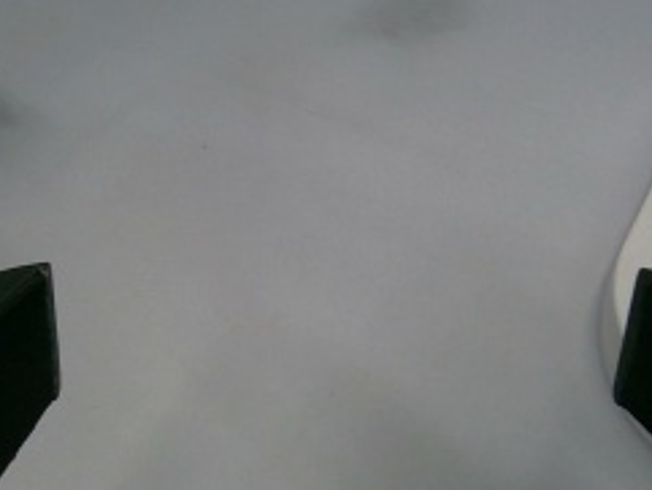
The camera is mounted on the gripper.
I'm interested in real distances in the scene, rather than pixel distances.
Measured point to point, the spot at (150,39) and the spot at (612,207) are thirty centimetres apart.
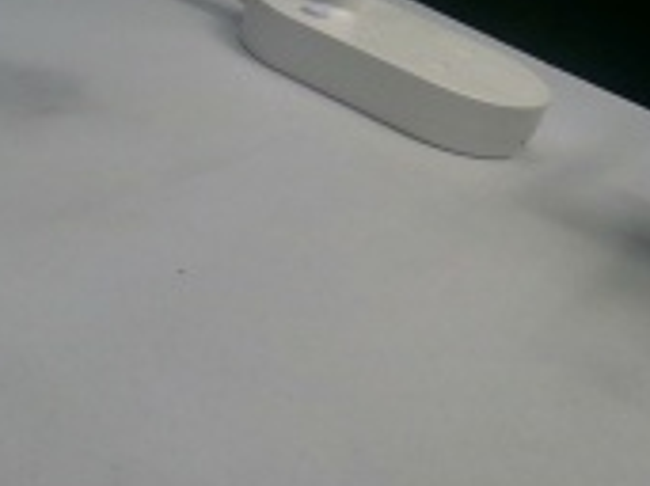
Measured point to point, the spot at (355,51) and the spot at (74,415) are twenty-seven centimetres apart.
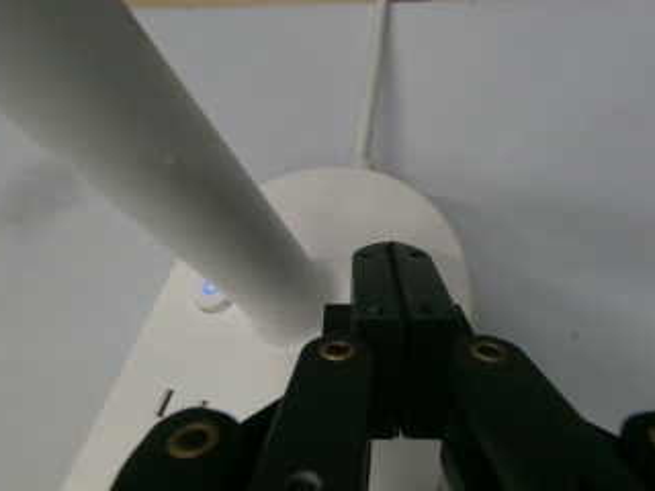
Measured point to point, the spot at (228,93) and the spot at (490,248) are seventeen centimetres apart.
